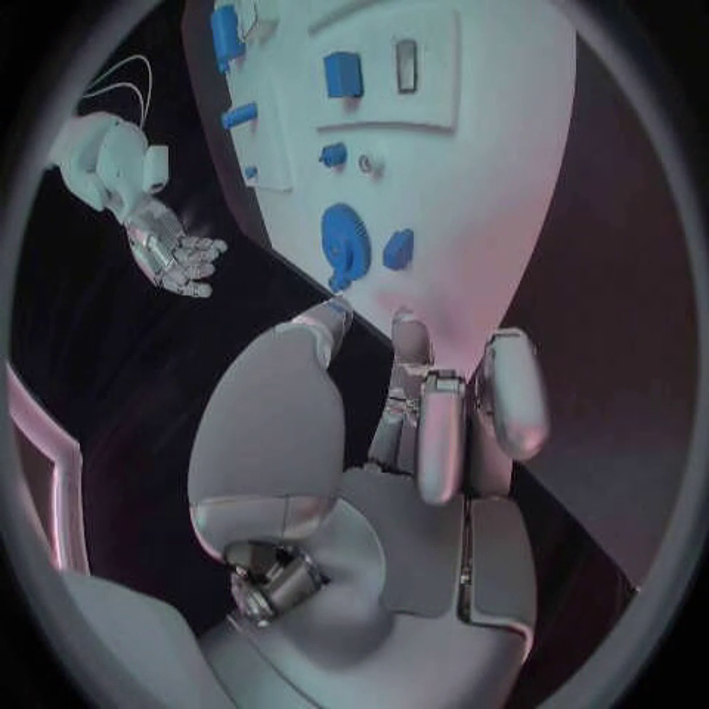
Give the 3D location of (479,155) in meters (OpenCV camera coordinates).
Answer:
(0.059, -0.078, 0.068)

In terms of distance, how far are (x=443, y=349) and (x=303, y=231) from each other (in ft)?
0.678

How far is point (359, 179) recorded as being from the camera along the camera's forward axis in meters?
0.131

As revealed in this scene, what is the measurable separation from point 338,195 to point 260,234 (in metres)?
0.304

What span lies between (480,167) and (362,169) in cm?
7.1

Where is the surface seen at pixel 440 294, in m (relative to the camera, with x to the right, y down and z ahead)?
(0.063, -0.036, 0.141)

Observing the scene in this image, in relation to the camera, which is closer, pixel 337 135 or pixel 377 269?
pixel 337 135

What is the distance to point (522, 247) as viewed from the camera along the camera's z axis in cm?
7.8

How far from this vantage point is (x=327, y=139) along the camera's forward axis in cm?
12.5

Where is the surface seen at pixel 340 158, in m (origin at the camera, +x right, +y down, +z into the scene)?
(-0.013, -0.118, 0.123)

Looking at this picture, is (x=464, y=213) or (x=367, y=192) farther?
(x=367, y=192)

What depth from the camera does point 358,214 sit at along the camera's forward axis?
15.6cm

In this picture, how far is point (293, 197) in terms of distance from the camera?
0.682 feet

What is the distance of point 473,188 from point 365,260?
0.347 feet

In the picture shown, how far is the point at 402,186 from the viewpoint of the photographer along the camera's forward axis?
11.2 cm

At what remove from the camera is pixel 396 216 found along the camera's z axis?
0.425ft

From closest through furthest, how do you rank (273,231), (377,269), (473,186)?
1. (473,186)
2. (377,269)
3. (273,231)

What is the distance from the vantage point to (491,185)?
7.3 centimetres

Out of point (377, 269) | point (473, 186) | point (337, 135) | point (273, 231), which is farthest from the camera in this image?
point (273, 231)

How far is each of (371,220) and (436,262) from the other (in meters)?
0.060

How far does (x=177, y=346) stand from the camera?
25.38 inches

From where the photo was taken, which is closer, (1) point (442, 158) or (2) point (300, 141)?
(1) point (442, 158)

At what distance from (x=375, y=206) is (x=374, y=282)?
66 mm
